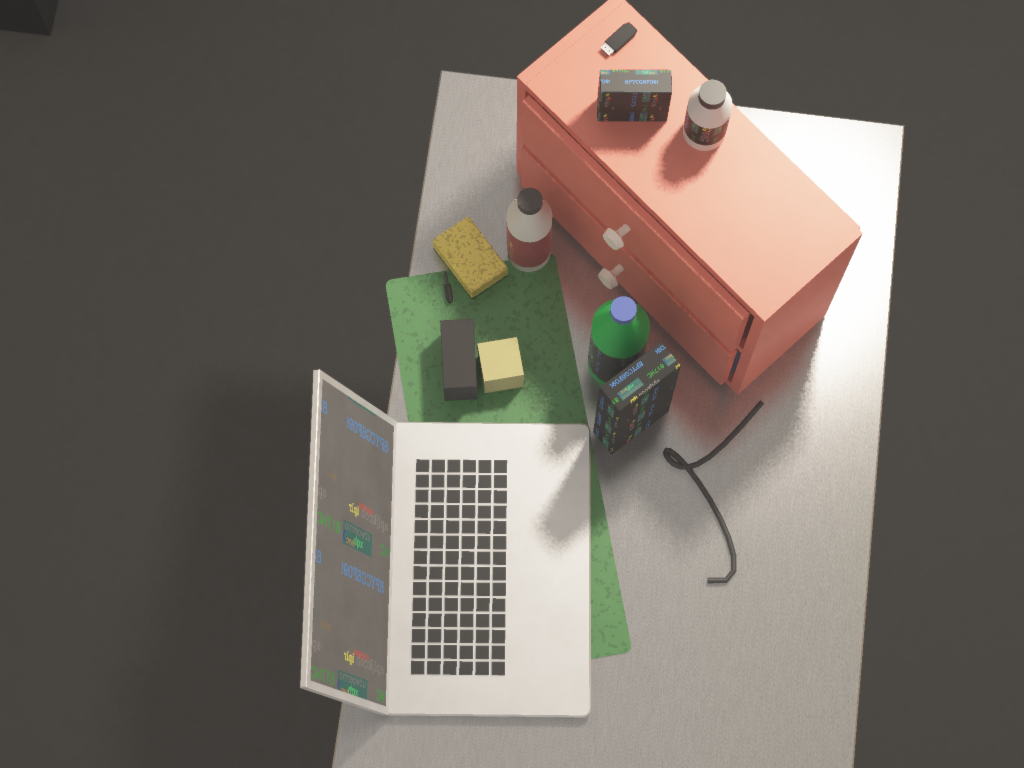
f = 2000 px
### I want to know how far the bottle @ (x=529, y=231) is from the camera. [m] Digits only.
2.40

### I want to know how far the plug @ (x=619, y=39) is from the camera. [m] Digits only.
2.30

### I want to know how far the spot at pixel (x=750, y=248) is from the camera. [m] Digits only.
2.24

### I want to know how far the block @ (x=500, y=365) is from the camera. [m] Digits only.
2.43

